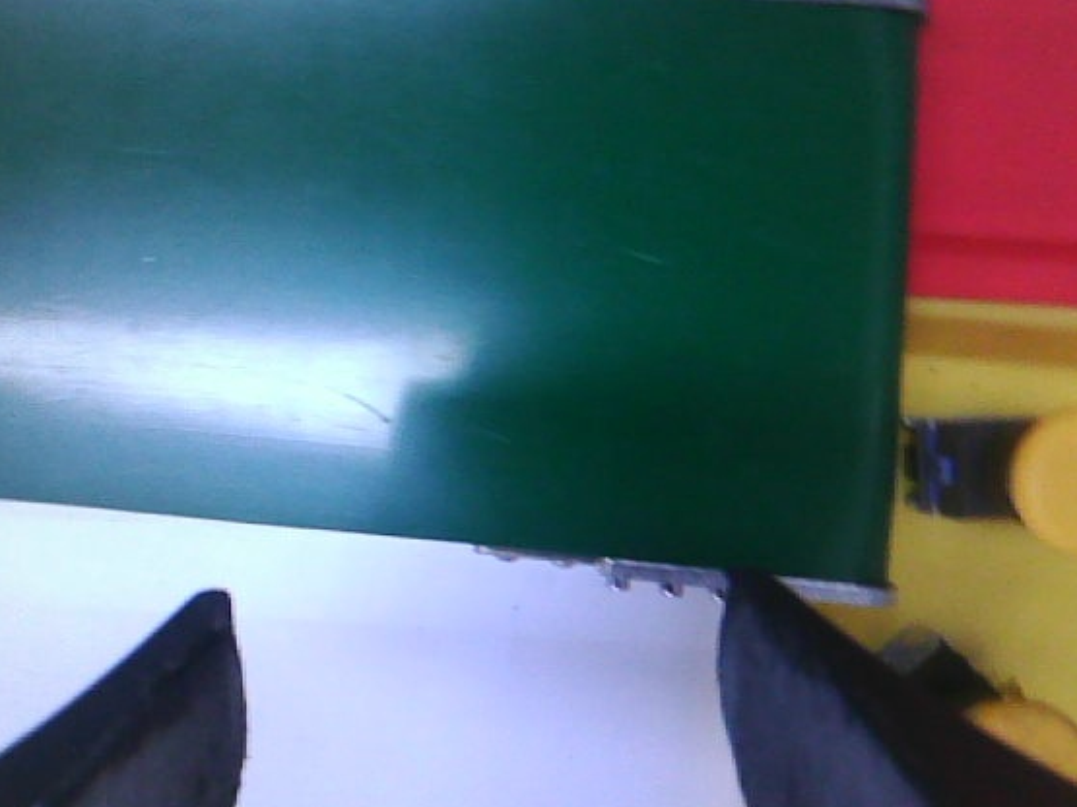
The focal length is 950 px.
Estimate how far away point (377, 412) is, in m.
0.256
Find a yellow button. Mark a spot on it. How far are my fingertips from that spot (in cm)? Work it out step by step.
Where the fingertips would meet: pixel (497, 656), depth ≈ 11.7 cm
Yellow button: pixel (1054, 470), depth ≈ 24.5 cm
Ahead = object depth - fingertip depth = 24.5 - 11.7 = 12.8 cm
Right of the fingertips ≈ 14.5 cm
Down from the fingertips ≈ -1.3 cm
Straight-line distance = √(ahead² + right² + down²) = √(12.8² + 14.5² + (-1.3)²) = 19.4 cm
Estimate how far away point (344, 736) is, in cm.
32.5
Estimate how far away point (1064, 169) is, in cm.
32.4
